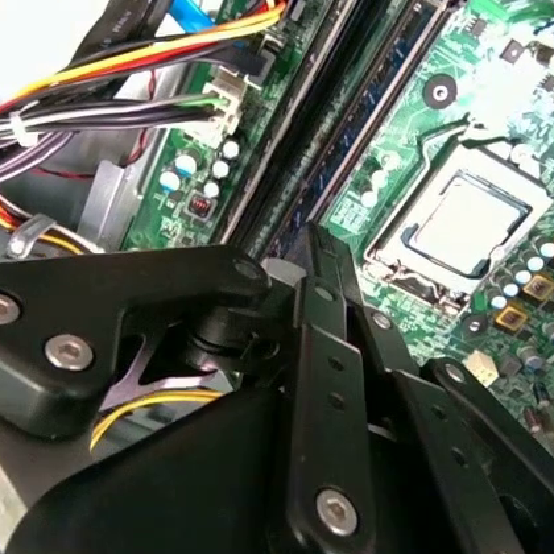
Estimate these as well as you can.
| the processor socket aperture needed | 7 centimeters. |
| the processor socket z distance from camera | 20 centimeters. |
